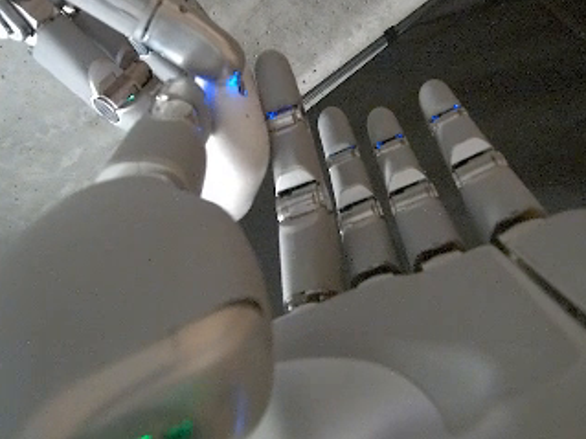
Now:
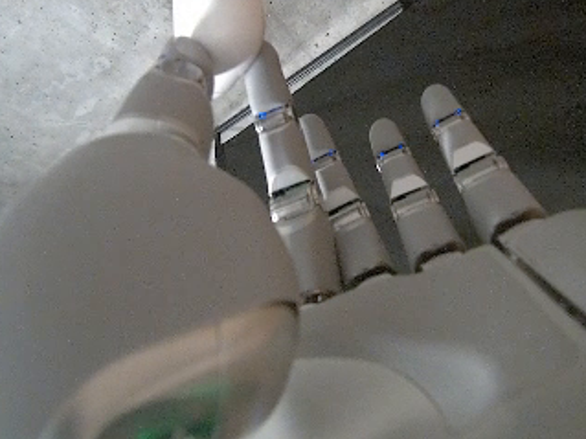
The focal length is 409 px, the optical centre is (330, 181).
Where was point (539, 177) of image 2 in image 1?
[540, 198]
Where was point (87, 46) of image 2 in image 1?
[73, 96]
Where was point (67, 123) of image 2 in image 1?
[51, 176]
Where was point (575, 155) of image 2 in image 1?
[573, 175]
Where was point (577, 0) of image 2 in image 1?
[557, 28]
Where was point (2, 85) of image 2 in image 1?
out of view
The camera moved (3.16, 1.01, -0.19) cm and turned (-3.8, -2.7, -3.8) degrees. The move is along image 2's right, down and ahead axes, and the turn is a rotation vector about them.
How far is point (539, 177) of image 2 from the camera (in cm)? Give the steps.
Match in image 1: (540, 198)
Lens distortion: small
With the camera's turn undone = (540, 198) rotated by (3.8, 2.7, 3.8) degrees = (564, 186)
Disparity in x = 564 - 539 = 25 px
Pixels from centre = 564 - 330 = 234 px
Depth = (focal length * move right - pixels from centre * move ahead) / disparity = (409 * 3.16 - 234 * (-0.19)) / 25 = (1292.44 - (-44.46)) / 25 = 1336.9 / 25 = 53.5 cm
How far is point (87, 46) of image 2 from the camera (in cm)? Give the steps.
Match in image 1: (73, 96)
Lens distortion: small, but non-square pixels can throw off triangulation
Depth by eye ≈ 84.5 cm
